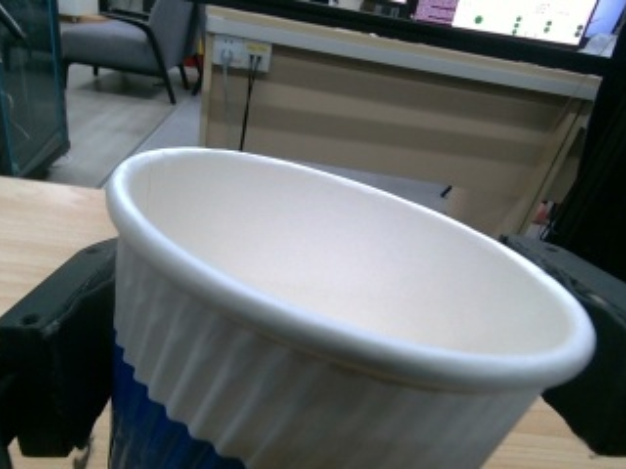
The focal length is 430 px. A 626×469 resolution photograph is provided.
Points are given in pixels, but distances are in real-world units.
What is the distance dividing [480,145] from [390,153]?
29.4cm

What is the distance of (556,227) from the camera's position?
1222 millimetres

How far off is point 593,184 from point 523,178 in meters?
0.41

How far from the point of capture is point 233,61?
4.120 ft

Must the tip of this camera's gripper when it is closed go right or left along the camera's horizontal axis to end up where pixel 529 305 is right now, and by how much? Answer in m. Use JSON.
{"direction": "right", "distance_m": 0.037}

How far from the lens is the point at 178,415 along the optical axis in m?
0.05

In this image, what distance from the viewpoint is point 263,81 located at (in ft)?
4.26

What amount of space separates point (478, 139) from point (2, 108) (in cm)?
150.3

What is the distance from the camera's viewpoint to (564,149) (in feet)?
4.75

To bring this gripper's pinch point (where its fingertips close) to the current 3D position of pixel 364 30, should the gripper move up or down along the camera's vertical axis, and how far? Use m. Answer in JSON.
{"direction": "up", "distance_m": 0.441}

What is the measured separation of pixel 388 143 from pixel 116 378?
1416mm

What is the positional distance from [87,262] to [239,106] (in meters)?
1.32

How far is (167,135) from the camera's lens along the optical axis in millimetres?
2369

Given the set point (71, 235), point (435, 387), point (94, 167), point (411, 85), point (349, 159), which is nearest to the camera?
point (435, 387)

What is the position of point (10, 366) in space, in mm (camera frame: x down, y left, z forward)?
(20, 45, 59)

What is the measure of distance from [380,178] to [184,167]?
234.2 centimetres

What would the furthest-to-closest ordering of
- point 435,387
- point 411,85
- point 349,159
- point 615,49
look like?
point 349,159 → point 411,85 → point 615,49 → point 435,387

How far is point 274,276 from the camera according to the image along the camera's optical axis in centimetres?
10.9

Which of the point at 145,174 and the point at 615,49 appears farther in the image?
the point at 615,49

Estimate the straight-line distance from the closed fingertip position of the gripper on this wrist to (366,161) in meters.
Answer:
1.37

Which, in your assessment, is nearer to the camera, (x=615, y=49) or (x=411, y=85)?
(x=615, y=49)

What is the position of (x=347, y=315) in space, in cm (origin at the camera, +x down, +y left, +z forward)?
(2.1, -0.9, 11.2)

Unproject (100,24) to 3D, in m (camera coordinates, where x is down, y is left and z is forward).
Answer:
(-1.419, 1.429, 2.741)

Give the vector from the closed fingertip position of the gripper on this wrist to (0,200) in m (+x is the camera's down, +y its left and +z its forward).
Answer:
(-0.032, 0.217, 0.165)

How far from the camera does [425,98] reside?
1341 millimetres

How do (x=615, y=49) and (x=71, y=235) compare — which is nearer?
(x=71, y=235)

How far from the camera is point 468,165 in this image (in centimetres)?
147.7
